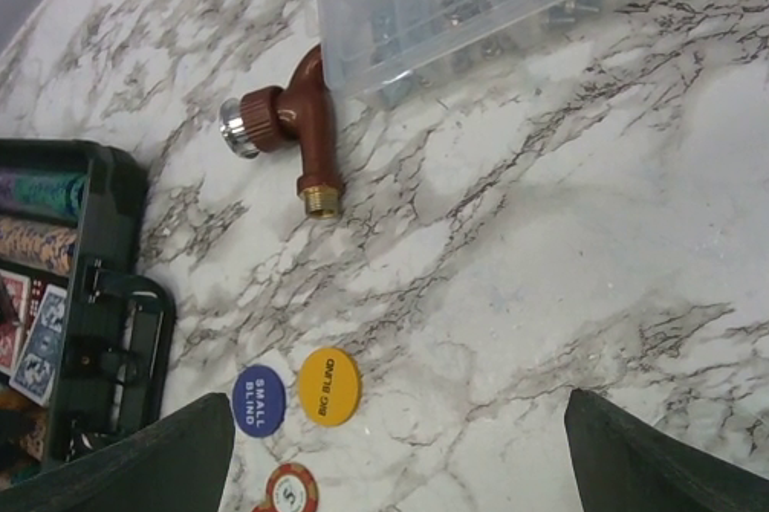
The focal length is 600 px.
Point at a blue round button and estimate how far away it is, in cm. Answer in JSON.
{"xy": [257, 393], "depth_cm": 39.3}
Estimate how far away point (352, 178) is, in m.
0.365
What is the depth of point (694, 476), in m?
0.089
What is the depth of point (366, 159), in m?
0.360
